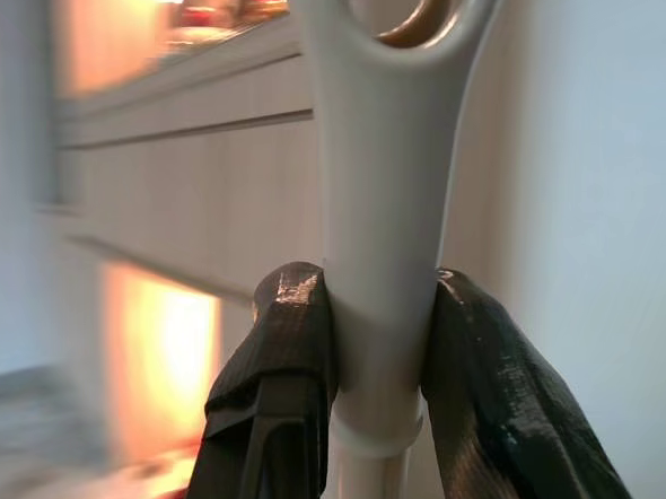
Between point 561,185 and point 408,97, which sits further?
point 561,185

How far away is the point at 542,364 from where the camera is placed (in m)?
0.064

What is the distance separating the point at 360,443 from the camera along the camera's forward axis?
0.317ft

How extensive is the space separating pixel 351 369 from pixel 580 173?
0.902 m

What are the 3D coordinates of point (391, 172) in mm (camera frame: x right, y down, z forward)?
(8, -11, 66)

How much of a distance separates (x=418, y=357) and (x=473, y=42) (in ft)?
0.175

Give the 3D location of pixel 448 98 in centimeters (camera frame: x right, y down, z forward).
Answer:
(1.6, -2.1, 6.3)

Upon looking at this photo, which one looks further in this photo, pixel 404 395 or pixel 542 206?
pixel 542 206

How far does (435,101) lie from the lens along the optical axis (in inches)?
2.47

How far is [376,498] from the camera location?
0.109 meters

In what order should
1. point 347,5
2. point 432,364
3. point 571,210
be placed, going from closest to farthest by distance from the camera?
point 347,5
point 432,364
point 571,210

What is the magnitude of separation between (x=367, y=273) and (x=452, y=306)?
15 millimetres

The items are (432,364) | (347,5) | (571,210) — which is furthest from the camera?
(571,210)

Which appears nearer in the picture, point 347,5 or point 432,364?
point 347,5

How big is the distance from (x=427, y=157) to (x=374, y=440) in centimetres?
6.0

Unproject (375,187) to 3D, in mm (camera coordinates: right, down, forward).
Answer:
(6, -9, 68)

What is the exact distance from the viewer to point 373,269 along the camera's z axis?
74 millimetres

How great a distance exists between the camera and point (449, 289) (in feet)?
0.255

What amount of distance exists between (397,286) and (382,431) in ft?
0.119

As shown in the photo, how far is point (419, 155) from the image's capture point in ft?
0.215

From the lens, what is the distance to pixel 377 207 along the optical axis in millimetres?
69

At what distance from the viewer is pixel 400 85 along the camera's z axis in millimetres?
61
